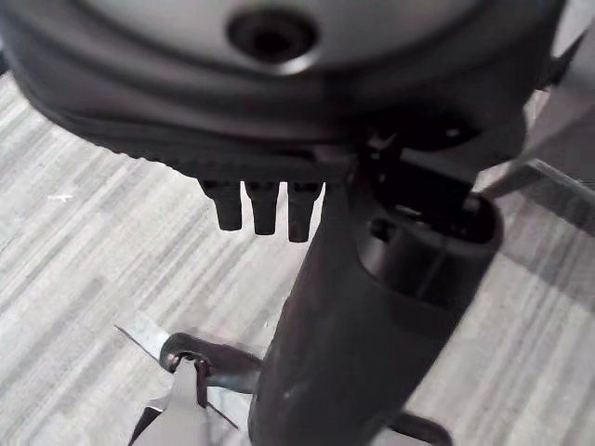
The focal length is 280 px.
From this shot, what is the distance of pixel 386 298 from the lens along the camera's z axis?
0.065 m

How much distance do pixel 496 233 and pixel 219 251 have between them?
0.595 metres

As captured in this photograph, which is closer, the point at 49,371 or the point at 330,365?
the point at 330,365

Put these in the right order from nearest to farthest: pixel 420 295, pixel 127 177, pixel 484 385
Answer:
pixel 420 295 → pixel 484 385 → pixel 127 177

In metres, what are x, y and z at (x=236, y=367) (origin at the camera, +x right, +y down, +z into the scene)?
(-0.117, 0.248, 0.534)

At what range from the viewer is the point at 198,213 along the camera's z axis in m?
0.636

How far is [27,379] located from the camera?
562 mm

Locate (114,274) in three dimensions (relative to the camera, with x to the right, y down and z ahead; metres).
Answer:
(-0.394, 0.082, 0.607)

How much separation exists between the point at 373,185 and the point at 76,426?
0.761m

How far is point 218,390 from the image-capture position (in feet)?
1.784

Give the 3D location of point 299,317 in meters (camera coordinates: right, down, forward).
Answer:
(0.000, 0.026, 0.091)

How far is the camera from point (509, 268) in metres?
0.592

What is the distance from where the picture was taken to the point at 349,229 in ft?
0.219

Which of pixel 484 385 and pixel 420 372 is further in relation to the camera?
pixel 484 385

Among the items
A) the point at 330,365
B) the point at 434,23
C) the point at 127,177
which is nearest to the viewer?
the point at 434,23

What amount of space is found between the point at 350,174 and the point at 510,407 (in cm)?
70.3

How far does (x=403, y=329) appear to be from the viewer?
7.0 centimetres

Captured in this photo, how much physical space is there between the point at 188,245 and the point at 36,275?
32.9cm

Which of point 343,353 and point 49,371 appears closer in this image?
point 343,353

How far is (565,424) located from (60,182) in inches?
46.26

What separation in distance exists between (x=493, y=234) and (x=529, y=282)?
689 mm

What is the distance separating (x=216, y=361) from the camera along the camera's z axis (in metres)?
0.529

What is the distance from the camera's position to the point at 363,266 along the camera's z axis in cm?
6.5
